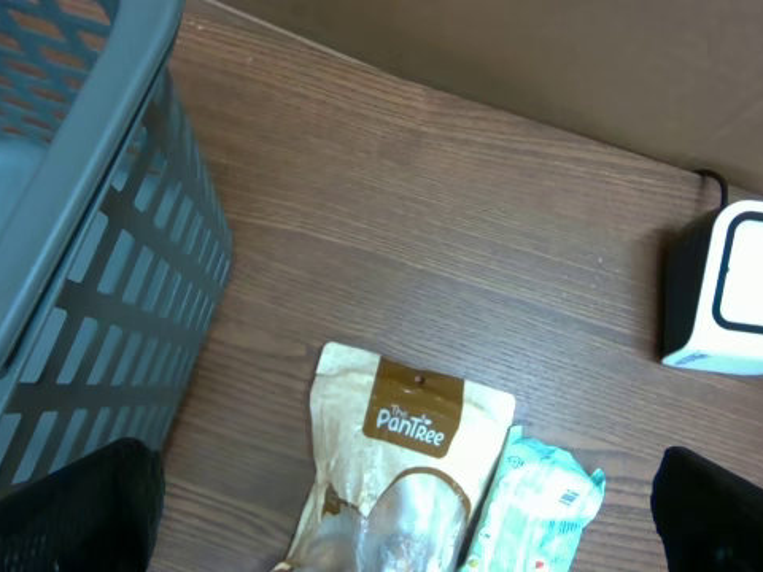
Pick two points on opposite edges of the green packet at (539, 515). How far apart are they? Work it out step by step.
Actual size: about 7.4 cm
Endpoints: (487, 497), (581, 531)
Size in pixels = sqrt((581 - 487)^2 + (531 - 497)^2) = 100 px
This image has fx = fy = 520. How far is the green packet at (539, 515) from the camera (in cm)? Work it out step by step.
Depth = focal length * actual size / size in pixels = 520 * 7.4 / 100 = 38.5 cm
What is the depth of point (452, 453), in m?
0.376
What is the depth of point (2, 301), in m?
0.144
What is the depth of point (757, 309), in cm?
36.5
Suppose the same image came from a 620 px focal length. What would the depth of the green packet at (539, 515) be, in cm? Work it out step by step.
Depth = focal length * actual size / size in pixels = 620 * 7.4 / 100 = 45.9 cm
